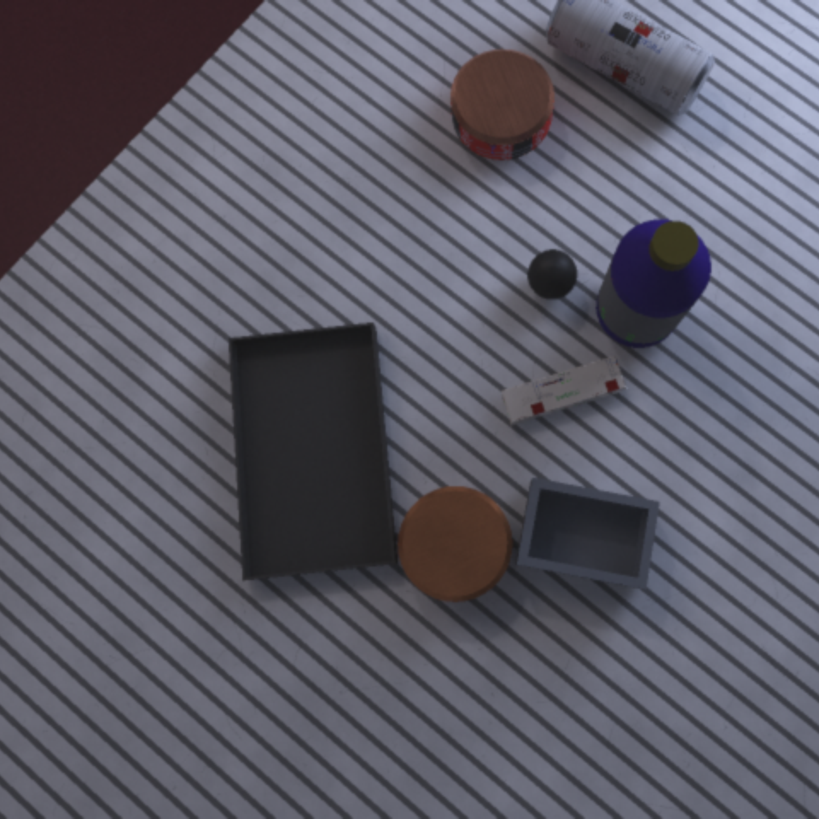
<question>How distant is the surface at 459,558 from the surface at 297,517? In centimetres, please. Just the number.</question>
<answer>13.5</answer>
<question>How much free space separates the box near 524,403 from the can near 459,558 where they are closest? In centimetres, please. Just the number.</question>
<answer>6.0</answer>
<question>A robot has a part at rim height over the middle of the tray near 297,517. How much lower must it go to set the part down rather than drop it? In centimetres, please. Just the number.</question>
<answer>1.5</answer>
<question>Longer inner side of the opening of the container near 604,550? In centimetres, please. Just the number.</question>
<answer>8.1</answer>
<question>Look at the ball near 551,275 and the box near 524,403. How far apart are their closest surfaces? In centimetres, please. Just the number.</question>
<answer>5.7</answer>
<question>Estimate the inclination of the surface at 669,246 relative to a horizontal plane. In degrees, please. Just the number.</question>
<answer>0</answer>
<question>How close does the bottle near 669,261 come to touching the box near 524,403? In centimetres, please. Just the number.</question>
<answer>1.4</answer>
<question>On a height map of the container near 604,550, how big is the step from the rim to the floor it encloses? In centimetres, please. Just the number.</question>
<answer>3.1</answer>
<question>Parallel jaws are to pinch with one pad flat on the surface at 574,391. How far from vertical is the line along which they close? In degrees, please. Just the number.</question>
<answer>1</answer>
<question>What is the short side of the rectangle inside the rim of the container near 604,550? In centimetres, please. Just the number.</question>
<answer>5.1</answer>
